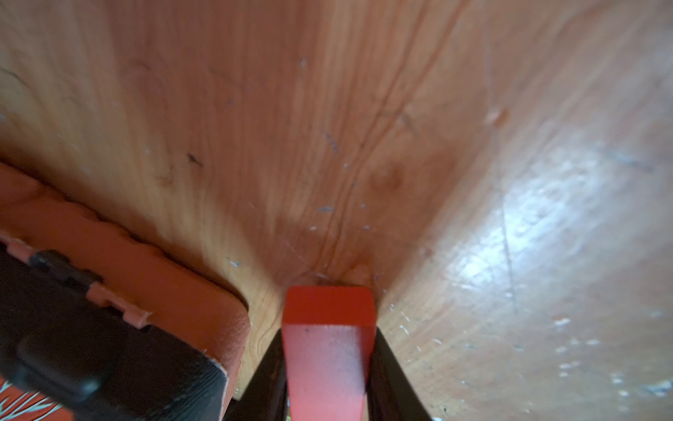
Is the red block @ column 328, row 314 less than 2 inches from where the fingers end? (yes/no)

Yes.

